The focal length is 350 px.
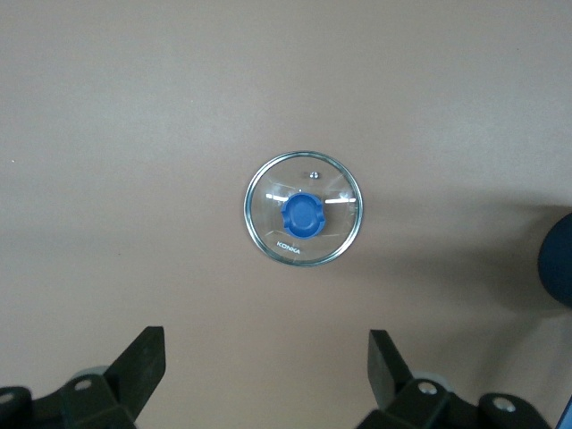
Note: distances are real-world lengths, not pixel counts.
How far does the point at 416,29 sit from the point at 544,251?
1.219ft

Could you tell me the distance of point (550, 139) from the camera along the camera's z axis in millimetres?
492

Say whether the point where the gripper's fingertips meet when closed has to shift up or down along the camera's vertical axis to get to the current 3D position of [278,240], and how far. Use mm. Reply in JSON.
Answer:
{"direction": "up", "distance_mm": 28}

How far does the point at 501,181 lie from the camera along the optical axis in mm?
503

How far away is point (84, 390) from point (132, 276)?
47.8 cm

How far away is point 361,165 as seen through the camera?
505mm

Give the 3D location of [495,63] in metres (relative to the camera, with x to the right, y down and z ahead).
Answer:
(0.288, -0.216, 0.478)

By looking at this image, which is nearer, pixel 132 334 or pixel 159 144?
pixel 159 144

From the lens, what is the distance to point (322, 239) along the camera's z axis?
52.3cm

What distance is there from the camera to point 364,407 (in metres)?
0.567

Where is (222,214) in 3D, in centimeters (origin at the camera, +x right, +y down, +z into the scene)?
(-10.0, -0.6, 52.1)

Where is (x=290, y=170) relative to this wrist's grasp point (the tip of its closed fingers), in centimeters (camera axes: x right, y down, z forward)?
(1.2, -13.3, 34.4)

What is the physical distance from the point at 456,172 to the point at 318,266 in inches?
9.67

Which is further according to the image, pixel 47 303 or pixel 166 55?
pixel 47 303

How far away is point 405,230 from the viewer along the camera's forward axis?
518 millimetres

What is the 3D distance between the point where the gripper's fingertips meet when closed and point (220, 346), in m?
0.429

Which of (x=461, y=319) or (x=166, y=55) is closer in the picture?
(x=166, y=55)

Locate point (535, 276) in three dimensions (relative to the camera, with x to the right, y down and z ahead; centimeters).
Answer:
(37.7, 8.9, 52.4)

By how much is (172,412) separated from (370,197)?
48.3 centimetres

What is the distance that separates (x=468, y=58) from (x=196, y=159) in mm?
411

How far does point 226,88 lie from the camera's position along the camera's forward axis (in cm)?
49.2

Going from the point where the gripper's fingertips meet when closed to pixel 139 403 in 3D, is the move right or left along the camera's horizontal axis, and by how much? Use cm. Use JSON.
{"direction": "left", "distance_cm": 4.4}

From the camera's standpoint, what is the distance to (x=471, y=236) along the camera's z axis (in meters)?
0.517

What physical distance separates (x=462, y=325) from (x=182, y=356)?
44.9 cm

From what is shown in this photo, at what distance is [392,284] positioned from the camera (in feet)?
1.745
